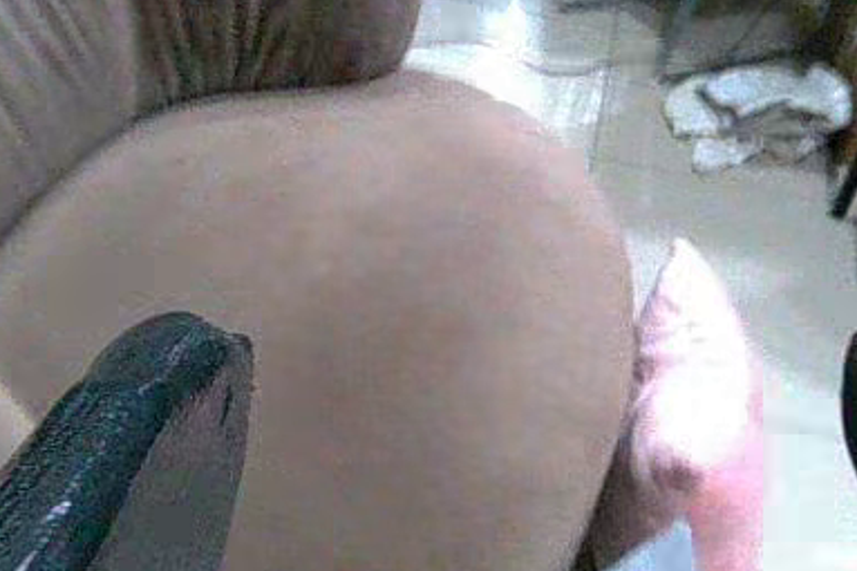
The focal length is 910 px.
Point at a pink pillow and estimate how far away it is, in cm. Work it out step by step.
Position in the image: (688, 464)
Edge pixels: (618, 451), (764, 484)
Span in pixels = √((764 - 618)² + (484 - 451)²) = 150 px
Real span ≈ 11.1 cm
Depth = focal length · real span / span in pixels = 910 · 11.1 / 150 = 67.3 cm
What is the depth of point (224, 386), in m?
0.092
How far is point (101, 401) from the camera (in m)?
0.074
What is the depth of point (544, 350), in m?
0.628
